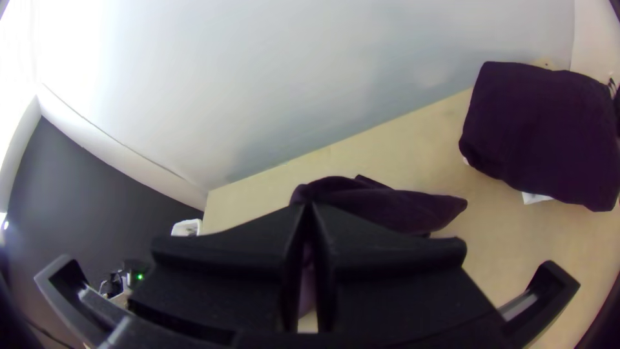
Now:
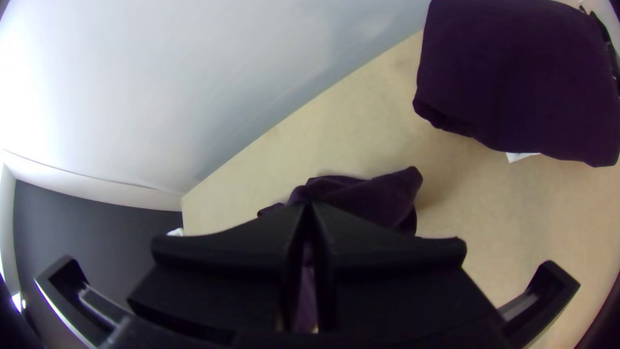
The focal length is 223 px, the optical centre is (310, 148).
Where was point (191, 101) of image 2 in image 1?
[253, 103]
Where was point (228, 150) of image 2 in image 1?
[268, 160]
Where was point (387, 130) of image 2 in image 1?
[430, 165]
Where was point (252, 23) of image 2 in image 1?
[332, 50]
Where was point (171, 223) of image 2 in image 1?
[183, 215]
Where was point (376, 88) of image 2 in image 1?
[426, 130]
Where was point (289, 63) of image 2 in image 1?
[352, 94]
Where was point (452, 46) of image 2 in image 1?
[493, 102]
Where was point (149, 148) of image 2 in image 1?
[194, 135]
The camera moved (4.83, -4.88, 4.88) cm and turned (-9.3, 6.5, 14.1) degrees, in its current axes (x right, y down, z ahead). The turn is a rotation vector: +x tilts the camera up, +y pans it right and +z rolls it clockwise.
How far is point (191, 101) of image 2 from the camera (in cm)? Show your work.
Match in image 1: (253, 103)
Lens distortion: too large to triangulate
Depth ~ 52.8 cm
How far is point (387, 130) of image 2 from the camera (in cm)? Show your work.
Match in image 1: (430, 165)
Lens distortion: too large to triangulate
Depth ~ 32.7 cm
